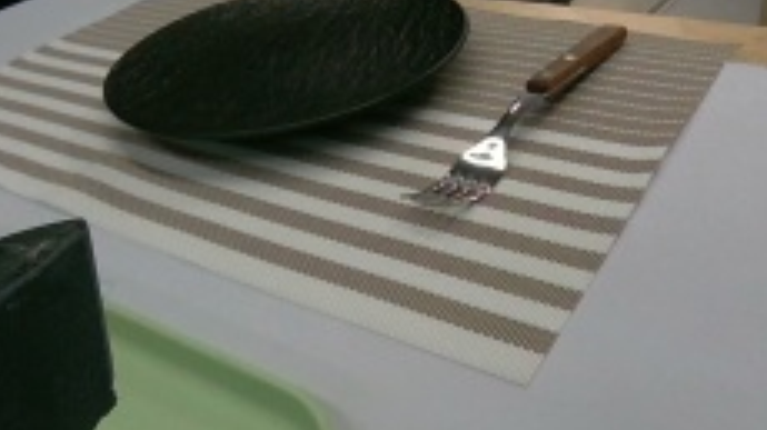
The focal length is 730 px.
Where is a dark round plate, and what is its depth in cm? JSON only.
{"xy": [298, 55], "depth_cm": 43.9}
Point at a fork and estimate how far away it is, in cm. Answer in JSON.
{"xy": [475, 175], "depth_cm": 32.2}
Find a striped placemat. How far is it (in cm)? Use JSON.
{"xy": [278, 211], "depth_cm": 32.3}
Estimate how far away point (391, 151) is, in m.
0.35
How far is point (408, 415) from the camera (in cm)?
22.7
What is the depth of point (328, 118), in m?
0.34
